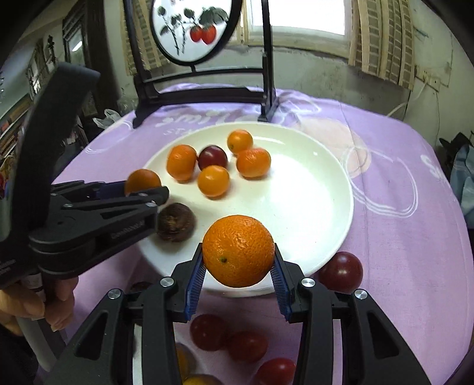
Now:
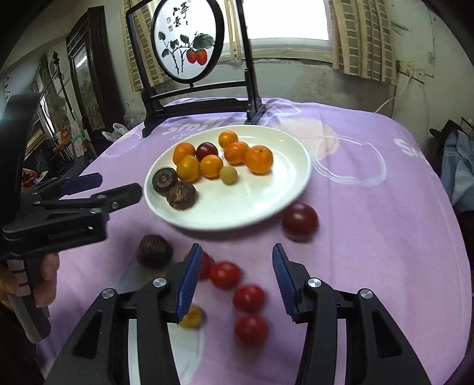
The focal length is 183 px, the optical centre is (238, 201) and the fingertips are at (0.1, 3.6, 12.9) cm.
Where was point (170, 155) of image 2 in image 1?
[164, 158]
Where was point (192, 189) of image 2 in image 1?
[190, 213]
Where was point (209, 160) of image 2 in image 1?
[211, 175]
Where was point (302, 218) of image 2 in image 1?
[347, 273]
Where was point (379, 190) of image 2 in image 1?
[413, 223]
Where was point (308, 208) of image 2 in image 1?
[352, 258]
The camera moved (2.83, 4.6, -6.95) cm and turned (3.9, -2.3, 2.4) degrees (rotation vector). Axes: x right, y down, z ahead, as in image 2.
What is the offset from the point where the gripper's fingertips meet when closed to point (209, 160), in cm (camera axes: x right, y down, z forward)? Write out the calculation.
Match in image 1: (211, 175)
Lens distortion: small
Without the rotation = (211, 175) rotated by (-3.9, 2.3, -2.4) degrees = (218, 189)
Parallax in y = 189 - 160 = 29 px
Pixels from centre = 189 - 201 = -12 px
Depth = (focal length * move down - pixels from centre * move ahead) / parallax = (183 * 4.6 - (-12) * (-6.95)) / 29 = (841.8 - 83.4) / 29 = 758.4 / 29 = 26.2 cm
Right of the camera = (x - centre x) * depth / focal length = (209 - 238) * 26.2 / 183 = -4.2 cm
Down from the camera = (y - centre y) * depth / focal length = (160 - 201) * 26.2 / 183 = -5.9 cm
From the fingertips = (right, down, depth) - fingertips = (-4.2, -5.9, 26.2) - (0.1, 3.6, 12.9) = (-4.3, -9.5, 13.3) cm
Is that point where the fingertips would close? no
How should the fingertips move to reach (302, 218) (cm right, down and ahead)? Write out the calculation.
Match in image 1: (347, 273)
Lens distortion: too large to triangulate
Estimated depth ≈ 18.0 cm
Right of the camera ≈ 6.7 cm
Down from the camera ≈ 1.7 cm
From the fingertips = (right, down, depth) - fingertips = (6.7, 1.7, 18.0) - (0.1, 3.6, 12.9) = (6.6, -1.9, 5.1) cm
Is that point where the fingertips would close? no
